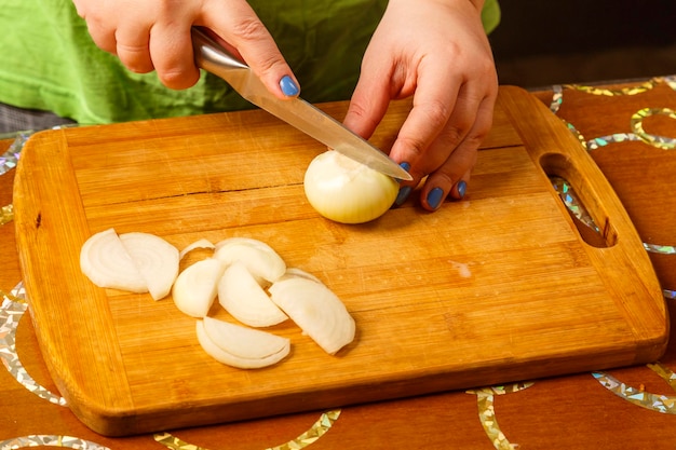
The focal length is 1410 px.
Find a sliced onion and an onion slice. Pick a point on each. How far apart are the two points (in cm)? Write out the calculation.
Sliced onion: pixel (348, 189), depth ≈ 91.4 cm
Onion slice: pixel (241, 344), depth ≈ 84.0 cm
Offset in the image plane ≈ 11.4 cm
Depth offset = 91.4 − 84.0 = 7.4 cm
Total distance = √(offset in the image plane² + depth offset²) = √(11.4² + 7.4²) = 13.6 cm
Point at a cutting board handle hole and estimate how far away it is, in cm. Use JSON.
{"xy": [578, 202], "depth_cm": 100.3}
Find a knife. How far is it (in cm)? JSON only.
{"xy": [291, 107], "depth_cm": 91.6}
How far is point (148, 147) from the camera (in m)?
0.979
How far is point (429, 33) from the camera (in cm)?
94.6
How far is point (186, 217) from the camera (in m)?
0.930
